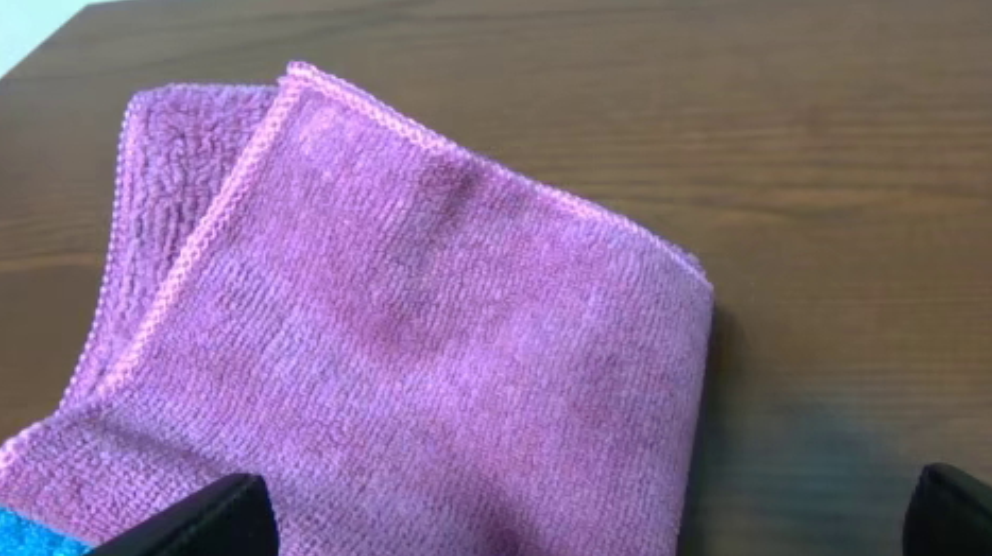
Input: Are the gripper and the magenta cloth located at column 398, row 334 aligned to within 3 cm? Return a boolean.
Output: false
